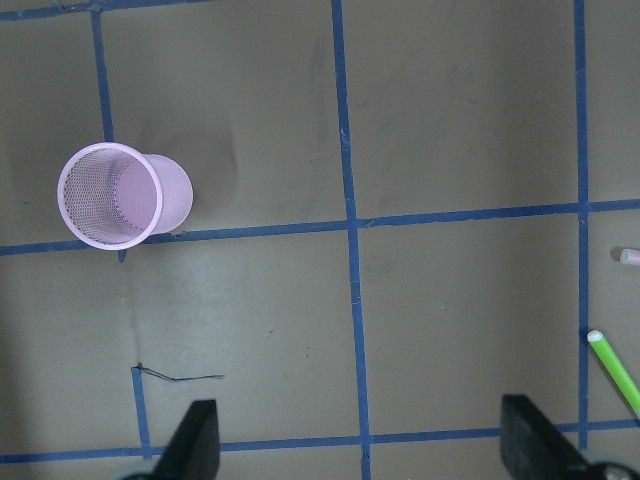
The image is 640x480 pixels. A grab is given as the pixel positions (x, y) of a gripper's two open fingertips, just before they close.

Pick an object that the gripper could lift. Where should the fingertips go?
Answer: [[109, 120], [121, 184]]

